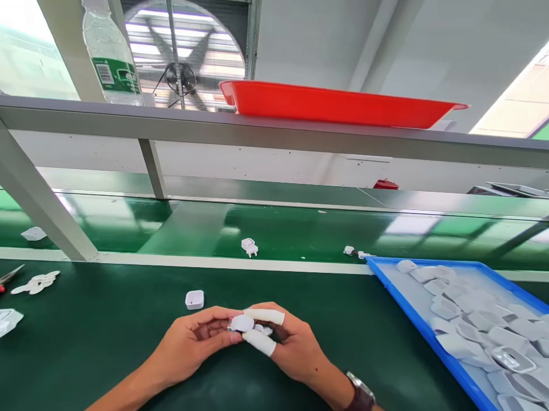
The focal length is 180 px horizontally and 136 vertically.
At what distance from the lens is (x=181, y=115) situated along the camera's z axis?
0.253m

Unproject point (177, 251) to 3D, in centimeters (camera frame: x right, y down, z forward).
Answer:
(-28.7, 17.8, 50.0)

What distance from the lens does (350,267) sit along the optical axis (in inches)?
19.53

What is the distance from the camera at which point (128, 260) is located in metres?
0.428

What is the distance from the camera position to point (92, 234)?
531 mm

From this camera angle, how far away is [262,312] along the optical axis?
0.280 meters

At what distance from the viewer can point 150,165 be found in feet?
2.207

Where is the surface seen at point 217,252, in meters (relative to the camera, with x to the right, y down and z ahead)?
(-0.171, 0.185, 0.514)

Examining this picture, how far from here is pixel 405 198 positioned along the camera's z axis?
272.1 centimetres

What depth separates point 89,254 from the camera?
423 mm

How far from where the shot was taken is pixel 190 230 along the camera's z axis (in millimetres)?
593

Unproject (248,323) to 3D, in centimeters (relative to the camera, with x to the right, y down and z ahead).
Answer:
(-4.0, 23.5, 26.7)

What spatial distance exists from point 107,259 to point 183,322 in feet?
1.229
